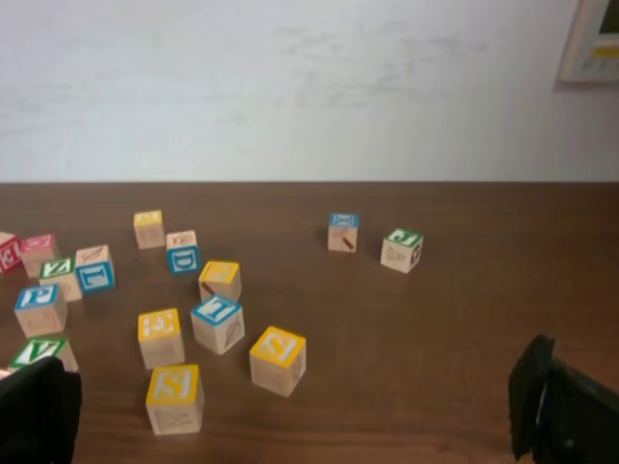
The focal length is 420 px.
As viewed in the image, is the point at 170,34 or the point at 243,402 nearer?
the point at 243,402

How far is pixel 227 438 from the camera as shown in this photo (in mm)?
272

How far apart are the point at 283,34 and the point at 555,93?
38.0cm

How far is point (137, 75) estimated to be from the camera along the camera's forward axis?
22.32 inches

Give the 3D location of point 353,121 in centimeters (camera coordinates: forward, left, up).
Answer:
(61.2, -6.2, 15.9)

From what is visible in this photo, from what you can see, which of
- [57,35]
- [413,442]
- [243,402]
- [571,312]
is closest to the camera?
[413,442]

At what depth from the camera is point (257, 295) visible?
0.407m

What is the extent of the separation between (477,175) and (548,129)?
0.363 feet

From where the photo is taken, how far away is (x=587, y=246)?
0.500 metres

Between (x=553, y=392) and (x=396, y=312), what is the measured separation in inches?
12.33

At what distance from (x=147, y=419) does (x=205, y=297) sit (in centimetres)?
12.3

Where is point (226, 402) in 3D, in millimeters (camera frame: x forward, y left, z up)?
(296, 60, -123)

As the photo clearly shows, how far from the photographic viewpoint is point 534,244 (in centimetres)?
50.3

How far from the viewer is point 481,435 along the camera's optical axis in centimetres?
28.4

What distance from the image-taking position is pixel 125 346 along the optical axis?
340mm

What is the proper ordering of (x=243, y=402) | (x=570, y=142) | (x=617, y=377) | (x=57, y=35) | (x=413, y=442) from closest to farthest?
(x=413, y=442) < (x=243, y=402) < (x=617, y=377) < (x=57, y=35) < (x=570, y=142)

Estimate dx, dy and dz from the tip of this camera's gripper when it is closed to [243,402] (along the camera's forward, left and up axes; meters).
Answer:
(0.202, 0.040, -0.088)

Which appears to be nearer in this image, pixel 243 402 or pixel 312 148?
pixel 243 402

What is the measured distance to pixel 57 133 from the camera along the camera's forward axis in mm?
604

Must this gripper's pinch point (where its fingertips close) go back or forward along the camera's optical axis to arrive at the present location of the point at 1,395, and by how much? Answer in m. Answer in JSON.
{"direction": "back", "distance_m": 0.028}

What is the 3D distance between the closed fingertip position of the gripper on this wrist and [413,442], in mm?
222

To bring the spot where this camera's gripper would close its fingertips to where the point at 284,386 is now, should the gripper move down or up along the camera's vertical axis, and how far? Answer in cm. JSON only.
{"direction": "down", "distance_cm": 7.3}

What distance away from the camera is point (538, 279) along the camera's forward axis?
0.443 m

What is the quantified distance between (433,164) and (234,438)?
50.4 centimetres

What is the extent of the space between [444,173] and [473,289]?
0.907 feet

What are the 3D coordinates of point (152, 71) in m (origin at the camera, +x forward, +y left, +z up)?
(0.566, 0.220, 0.225)

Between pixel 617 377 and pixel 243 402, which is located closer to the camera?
pixel 243 402
